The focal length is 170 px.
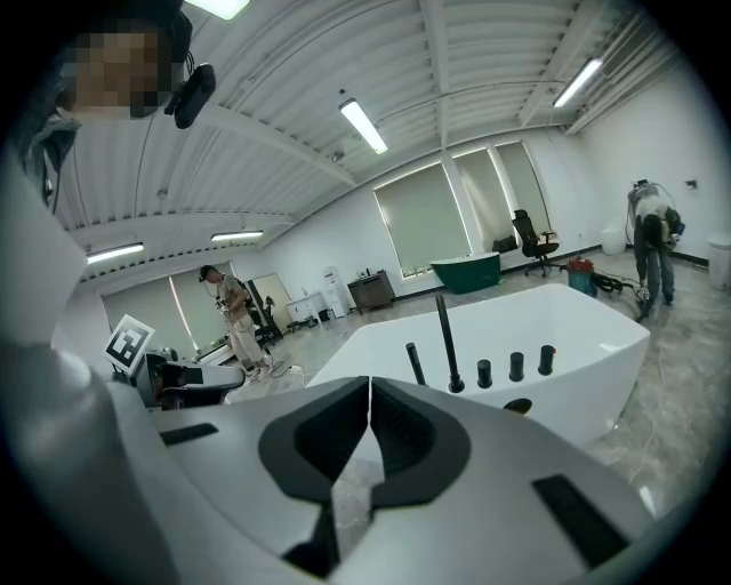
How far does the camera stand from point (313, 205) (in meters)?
3.787

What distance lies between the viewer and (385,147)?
6.876 feet

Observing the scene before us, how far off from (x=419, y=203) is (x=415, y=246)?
0.911 m

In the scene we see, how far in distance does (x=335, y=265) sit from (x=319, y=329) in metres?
1.615

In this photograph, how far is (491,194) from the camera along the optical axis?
2.729m

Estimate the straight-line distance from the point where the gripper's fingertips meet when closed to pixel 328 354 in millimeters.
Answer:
2563

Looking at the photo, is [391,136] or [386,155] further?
[386,155]

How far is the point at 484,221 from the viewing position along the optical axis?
9.589 feet

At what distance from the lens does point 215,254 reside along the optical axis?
12.304 ft

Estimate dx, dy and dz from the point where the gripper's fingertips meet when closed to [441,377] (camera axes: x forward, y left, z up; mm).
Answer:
(463, -277, -266)

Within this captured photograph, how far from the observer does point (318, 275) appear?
177.52 inches

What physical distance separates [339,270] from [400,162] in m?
2.764

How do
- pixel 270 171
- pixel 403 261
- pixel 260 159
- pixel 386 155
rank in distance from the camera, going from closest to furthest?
pixel 260 159
pixel 270 171
pixel 386 155
pixel 403 261

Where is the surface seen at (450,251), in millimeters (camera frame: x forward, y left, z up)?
(3388, -1736, 826)

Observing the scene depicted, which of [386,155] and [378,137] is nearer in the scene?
[378,137]

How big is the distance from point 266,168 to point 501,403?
3352 mm

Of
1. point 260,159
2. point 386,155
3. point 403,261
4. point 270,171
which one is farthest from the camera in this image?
point 403,261

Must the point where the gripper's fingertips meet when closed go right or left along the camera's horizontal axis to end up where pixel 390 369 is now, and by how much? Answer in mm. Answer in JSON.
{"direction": "right", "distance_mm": 106}

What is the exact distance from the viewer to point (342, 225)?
3945 mm

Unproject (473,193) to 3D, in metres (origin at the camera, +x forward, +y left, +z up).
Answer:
(2.861, -2.098, 1.945)

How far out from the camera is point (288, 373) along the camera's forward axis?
7.283ft

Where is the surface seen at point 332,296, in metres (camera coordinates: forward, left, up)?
(4.186, 0.866, -0.133)

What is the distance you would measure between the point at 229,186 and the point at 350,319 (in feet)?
11.005

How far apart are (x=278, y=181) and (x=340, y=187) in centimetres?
142.0

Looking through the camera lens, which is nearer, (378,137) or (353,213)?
(378,137)

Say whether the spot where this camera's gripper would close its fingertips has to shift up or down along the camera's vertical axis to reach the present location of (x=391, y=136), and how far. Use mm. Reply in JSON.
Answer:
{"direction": "up", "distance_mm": 2601}

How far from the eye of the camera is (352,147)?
2.325m
